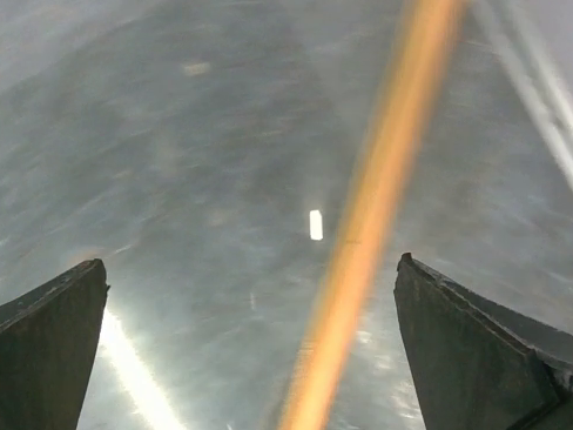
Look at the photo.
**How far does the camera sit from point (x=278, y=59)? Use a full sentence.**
The photo places point (x=278, y=59) at a depth of 27.5cm.

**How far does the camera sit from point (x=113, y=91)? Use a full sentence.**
The photo places point (x=113, y=91) at a depth of 27.4cm.

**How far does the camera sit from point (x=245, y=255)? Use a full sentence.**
The photo places point (x=245, y=255) at a depth of 28.3cm.

